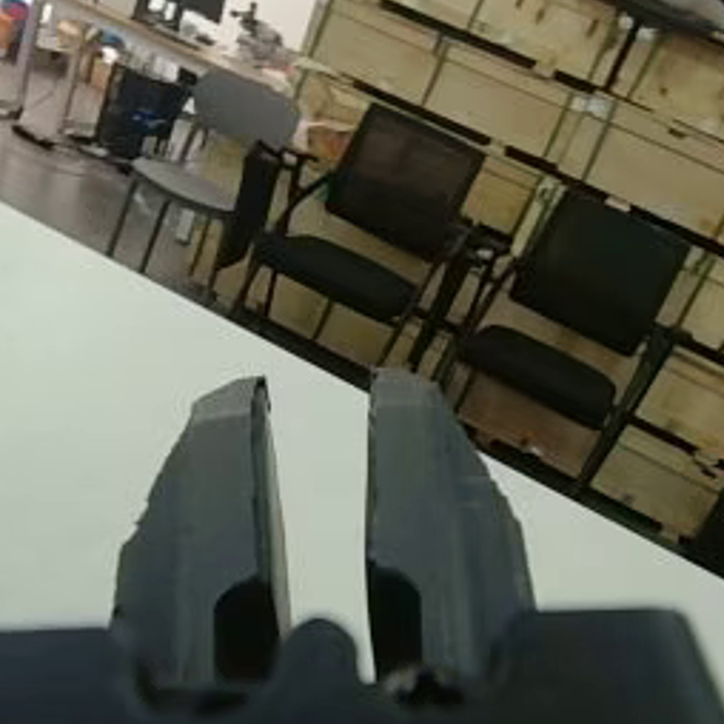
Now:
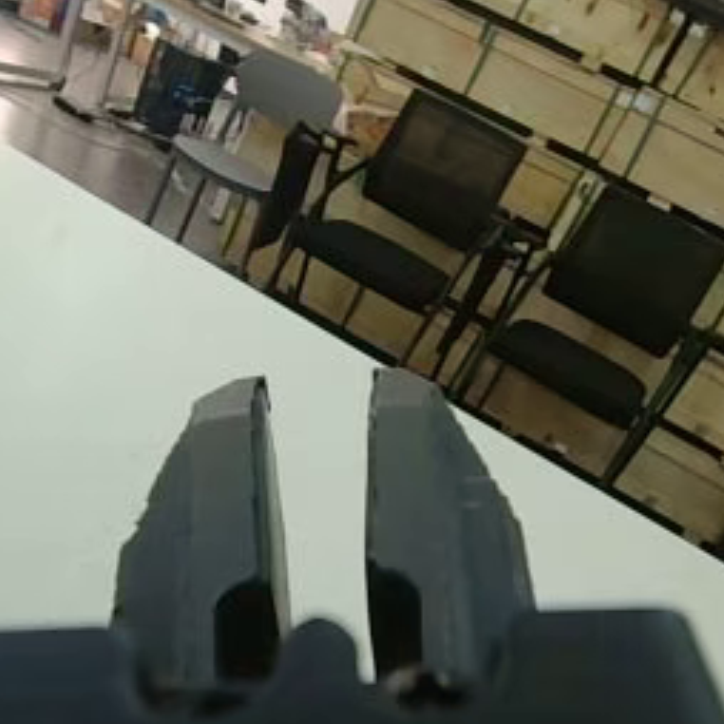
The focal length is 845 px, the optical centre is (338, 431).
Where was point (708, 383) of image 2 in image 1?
[676, 379]
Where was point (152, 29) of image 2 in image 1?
[109, 54]
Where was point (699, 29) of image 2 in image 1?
[648, 33]
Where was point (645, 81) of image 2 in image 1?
[598, 85]
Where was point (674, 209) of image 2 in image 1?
[632, 209]
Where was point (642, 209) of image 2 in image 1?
[602, 211]
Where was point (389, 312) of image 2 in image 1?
[358, 324]
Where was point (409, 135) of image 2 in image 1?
[368, 148]
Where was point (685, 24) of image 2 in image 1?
[633, 28]
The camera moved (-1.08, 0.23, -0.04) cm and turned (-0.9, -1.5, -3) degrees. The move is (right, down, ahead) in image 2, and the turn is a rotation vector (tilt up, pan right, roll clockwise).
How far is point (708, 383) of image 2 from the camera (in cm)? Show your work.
Same point in image 1: (676, 379)
Lens distortion: small
Without the rotation = (676, 379) rotated by (0.9, 1.5, 3) degrees = (705, 384)
Shift in x = 705 - 708 = -3 px, too small to triangulate
Estimated depth ~ 285.3 cm
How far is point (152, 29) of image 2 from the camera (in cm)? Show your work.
Same point in image 1: (109, 54)
Lens distortion: small
Without the rotation = (109, 54) rotated by (0.9, 1.5, 3) degrees = (151, 30)
Shift in x = 151 - 152 = -1 px, too small to triangulate
Estimated depth ~ 447.7 cm
